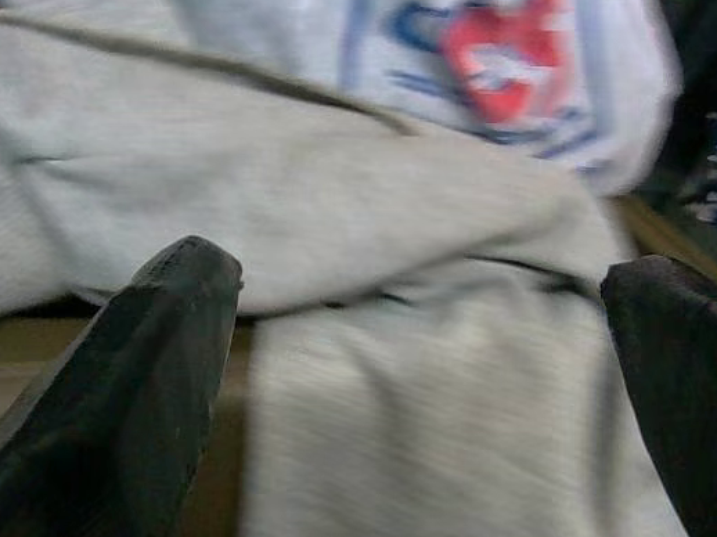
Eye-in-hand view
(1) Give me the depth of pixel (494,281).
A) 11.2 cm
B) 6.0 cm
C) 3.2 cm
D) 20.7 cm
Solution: D) 20.7 cm
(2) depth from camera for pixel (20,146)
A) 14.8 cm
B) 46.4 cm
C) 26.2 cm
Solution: A) 14.8 cm
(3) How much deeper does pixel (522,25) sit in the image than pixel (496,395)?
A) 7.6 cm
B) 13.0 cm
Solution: A) 7.6 cm
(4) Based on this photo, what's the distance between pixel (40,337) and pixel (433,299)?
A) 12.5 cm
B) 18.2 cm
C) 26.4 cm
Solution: A) 12.5 cm
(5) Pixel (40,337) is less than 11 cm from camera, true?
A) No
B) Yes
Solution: A) No
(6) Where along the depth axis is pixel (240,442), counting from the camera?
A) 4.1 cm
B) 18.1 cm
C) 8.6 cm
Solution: B) 18.1 cm
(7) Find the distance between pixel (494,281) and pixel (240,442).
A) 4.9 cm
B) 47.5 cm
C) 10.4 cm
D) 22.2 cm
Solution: C) 10.4 cm
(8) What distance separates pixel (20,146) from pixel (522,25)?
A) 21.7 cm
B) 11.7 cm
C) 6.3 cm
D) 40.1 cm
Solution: A) 21.7 cm
